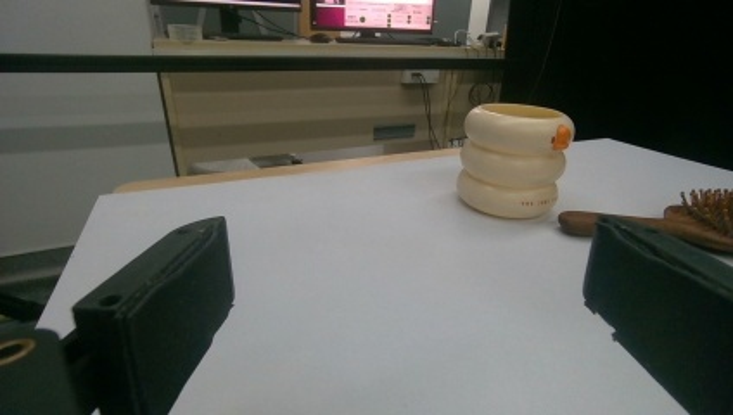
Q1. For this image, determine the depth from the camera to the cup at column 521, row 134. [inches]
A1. 13.1 inches

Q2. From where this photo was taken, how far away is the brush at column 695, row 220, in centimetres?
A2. 34.3 centimetres

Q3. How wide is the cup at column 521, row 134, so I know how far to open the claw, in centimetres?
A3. 9.9 centimetres

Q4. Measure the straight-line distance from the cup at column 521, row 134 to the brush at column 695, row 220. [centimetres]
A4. 18.3 centimetres

